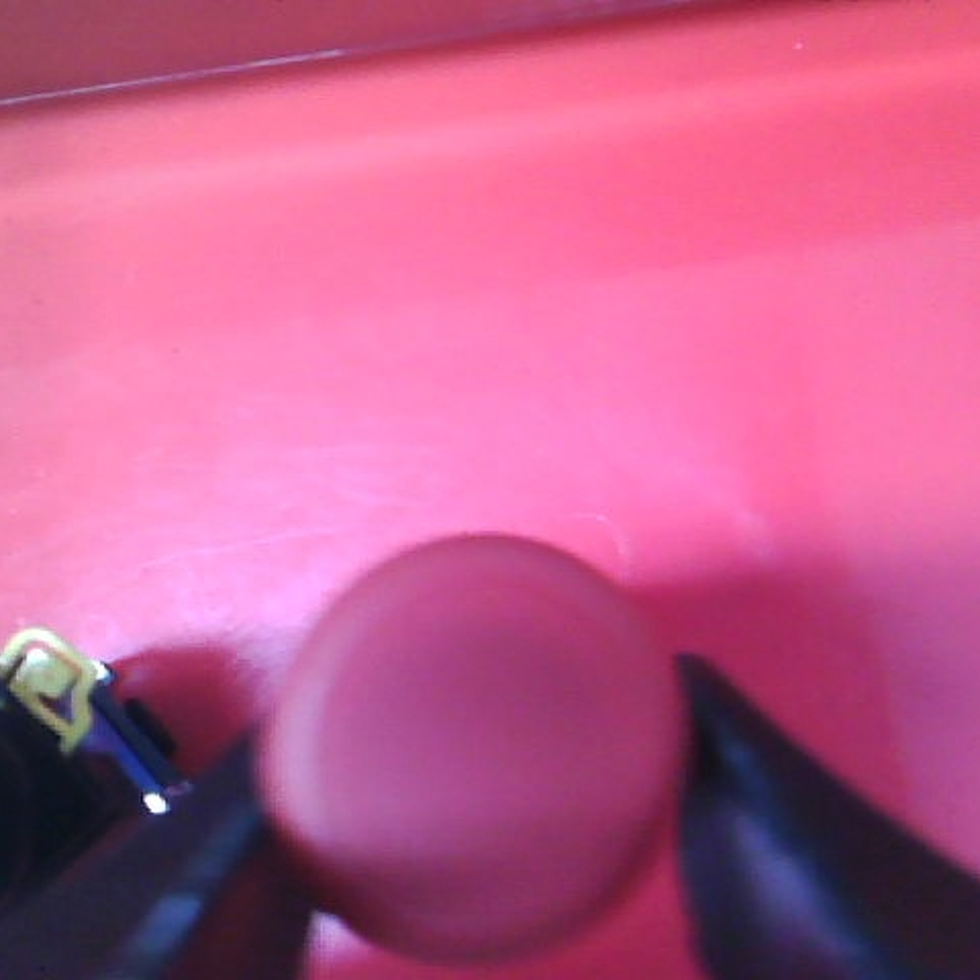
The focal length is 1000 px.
Is the red button near column 480, row 766 left or right of the gripper, and by how much?

Should be 0.4 cm to the left.

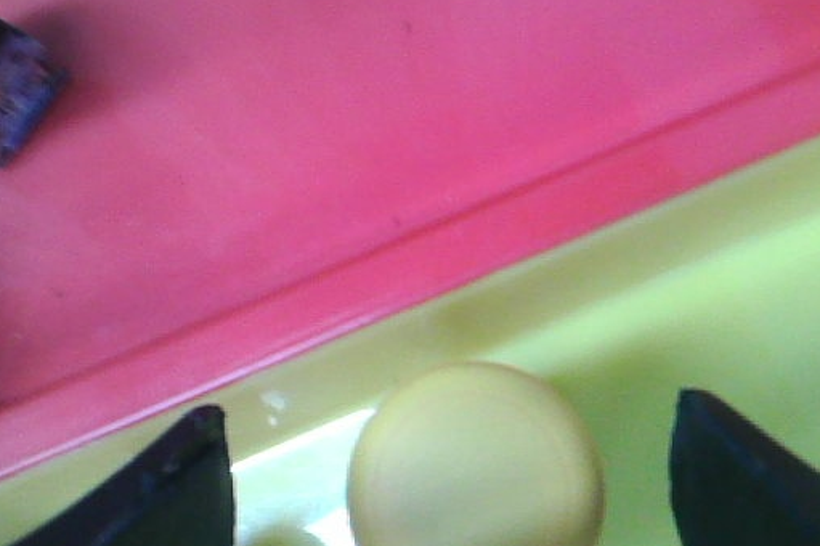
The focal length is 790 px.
Is the yellow tray near column 804, row 294 left or right of the gripper, and by how much?

Should be 8.4 cm to the right.

